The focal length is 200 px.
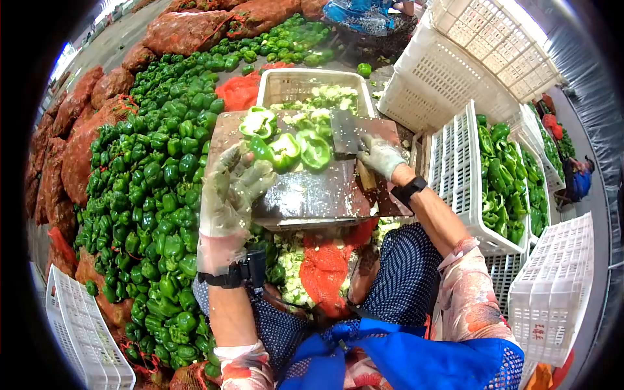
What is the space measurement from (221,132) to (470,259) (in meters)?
0.61

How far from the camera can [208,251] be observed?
0.22m

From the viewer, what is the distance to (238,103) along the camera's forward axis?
0.68 m

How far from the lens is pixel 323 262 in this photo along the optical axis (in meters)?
0.63

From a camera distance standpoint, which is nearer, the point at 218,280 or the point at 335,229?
the point at 218,280

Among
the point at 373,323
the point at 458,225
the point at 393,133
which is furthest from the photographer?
the point at 393,133

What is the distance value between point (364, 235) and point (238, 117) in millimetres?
575

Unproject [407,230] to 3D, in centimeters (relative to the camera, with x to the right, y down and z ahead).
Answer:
(17.4, 6.4, 41.7)

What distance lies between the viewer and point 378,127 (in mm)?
547

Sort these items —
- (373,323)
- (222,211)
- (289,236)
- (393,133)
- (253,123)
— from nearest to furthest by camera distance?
(222,211)
(373,323)
(253,123)
(393,133)
(289,236)

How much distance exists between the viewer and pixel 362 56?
1.15 meters

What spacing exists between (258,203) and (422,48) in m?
0.79

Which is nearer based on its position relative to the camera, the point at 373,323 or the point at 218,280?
the point at 218,280

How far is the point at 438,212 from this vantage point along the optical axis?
0.31m

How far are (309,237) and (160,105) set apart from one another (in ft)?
3.39

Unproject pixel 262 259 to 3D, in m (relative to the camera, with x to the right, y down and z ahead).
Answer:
(-0.102, 0.089, 0.284)

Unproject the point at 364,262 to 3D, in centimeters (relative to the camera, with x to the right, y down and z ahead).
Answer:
(13.0, 22.5, 71.1)

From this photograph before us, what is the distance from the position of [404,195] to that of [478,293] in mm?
217

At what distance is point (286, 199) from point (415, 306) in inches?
14.58

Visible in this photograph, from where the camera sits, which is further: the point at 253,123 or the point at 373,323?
the point at 253,123

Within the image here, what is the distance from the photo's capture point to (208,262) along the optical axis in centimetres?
22.2

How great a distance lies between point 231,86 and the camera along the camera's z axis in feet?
2.29

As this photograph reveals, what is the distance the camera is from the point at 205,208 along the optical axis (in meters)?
0.22
